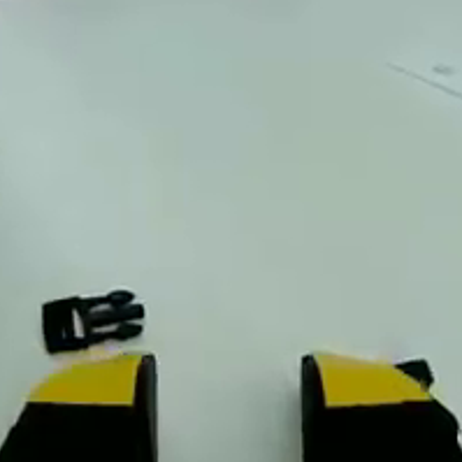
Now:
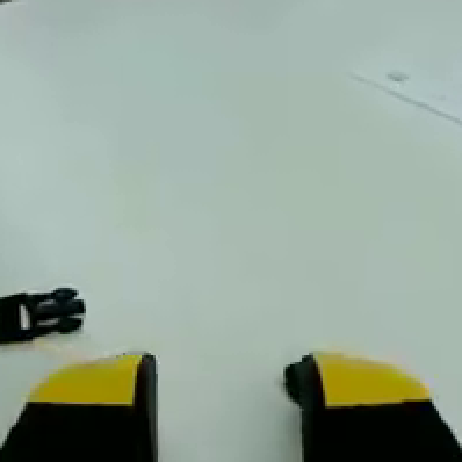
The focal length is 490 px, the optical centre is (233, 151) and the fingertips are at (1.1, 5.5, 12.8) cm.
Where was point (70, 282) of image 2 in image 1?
[123, 283]
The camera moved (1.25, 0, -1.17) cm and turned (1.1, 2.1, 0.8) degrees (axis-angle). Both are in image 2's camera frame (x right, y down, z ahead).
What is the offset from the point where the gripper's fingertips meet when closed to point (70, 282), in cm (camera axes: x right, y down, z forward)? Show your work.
Same point in image 1: (123, 283)
Lens distortion: too large to triangulate
Depth ≈ 17.2 cm
Right of the camera ≈ -6.1 cm
Down from the camera ≈ 4.9 cm
Offset = (right, down, depth) - fingertips = (-6.1, 4.9, 17.2) - (1.1, 5.5, 12.8) = (-7.2, -0.6, 4.4) cm
Is that point where the fingertips would close? no
